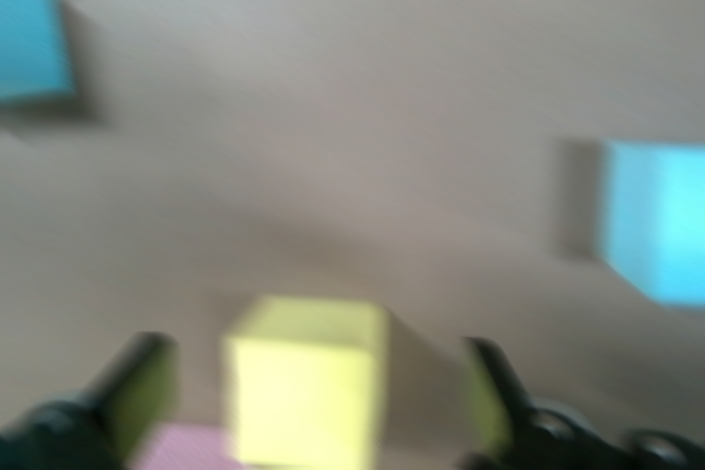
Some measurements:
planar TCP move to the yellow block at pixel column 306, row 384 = left by 0.01 m and down by 0.03 m
